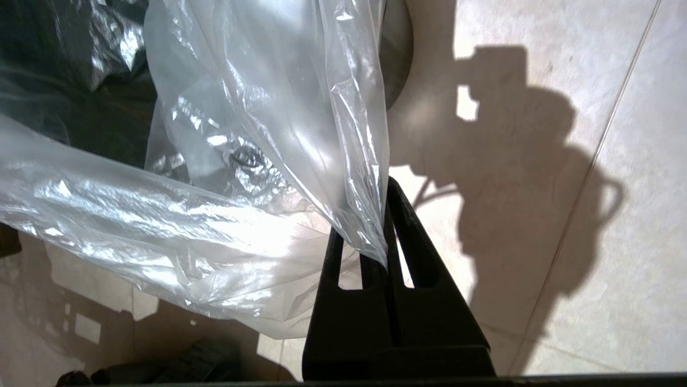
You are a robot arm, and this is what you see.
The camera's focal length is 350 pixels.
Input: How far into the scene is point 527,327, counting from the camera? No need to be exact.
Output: About 40 centimeters from the camera.
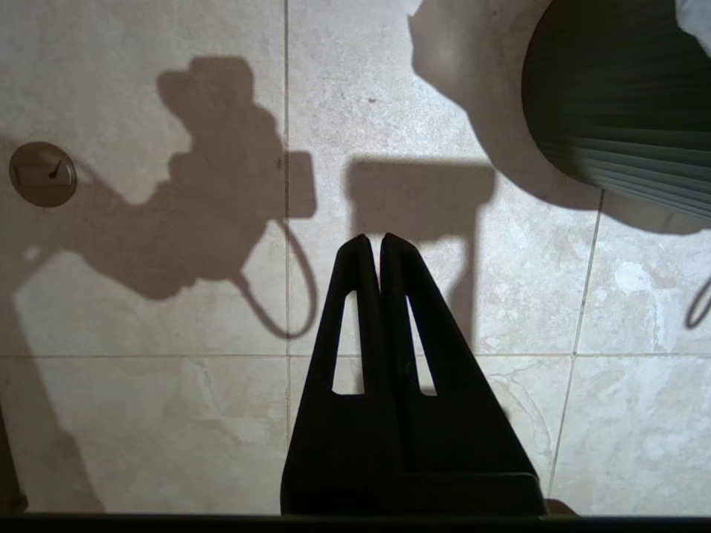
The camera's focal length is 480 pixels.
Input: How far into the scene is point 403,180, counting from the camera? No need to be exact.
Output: About 46 centimeters from the camera.
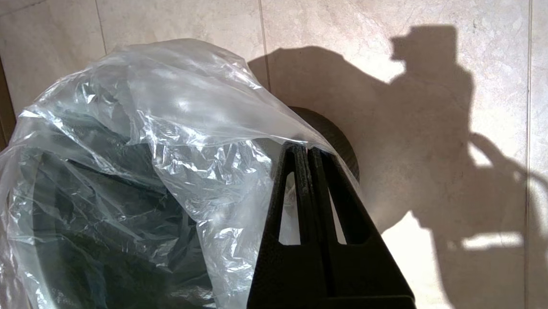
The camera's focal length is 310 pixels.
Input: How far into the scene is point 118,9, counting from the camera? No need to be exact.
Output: About 53 centimeters from the camera.
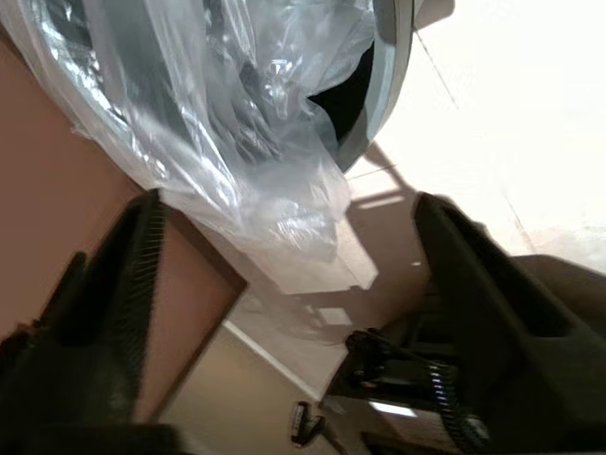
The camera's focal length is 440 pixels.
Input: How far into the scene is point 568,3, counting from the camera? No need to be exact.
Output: About 40 centimeters from the camera.
